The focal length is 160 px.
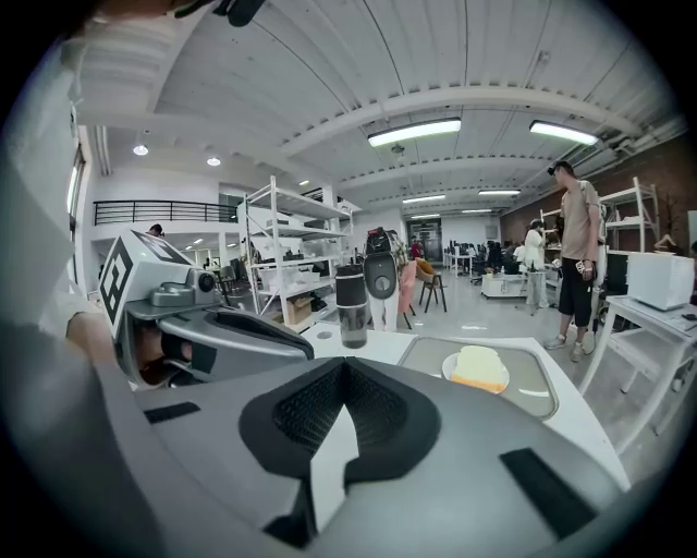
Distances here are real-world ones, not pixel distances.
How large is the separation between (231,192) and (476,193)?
402.24 inches

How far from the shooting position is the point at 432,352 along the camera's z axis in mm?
411

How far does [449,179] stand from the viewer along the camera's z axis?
3.668 meters

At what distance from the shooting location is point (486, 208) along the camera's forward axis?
4.490m

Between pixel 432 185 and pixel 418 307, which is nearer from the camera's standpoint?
pixel 418 307

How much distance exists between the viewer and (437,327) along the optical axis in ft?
6.733

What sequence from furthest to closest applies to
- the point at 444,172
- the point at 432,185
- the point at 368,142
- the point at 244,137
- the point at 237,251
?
the point at 237,251
the point at 432,185
the point at 444,172
the point at 368,142
the point at 244,137

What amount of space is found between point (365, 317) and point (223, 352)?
0.435 meters

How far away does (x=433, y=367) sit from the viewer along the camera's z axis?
0.351m

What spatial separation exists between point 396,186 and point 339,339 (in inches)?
189.57

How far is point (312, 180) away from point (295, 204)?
128.4cm

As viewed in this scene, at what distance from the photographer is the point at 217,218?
628.2 centimetres

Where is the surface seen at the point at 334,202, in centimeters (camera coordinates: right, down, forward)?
(-27.7, -175.8, 369.3)

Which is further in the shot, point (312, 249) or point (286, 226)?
point (312, 249)

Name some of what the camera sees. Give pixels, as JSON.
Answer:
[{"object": "bread", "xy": [480, 368]}]

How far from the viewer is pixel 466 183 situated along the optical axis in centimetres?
381.3

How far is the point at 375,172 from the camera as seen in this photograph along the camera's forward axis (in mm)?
3527

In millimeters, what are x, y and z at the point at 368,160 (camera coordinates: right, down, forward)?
(458, -2405, 2996)
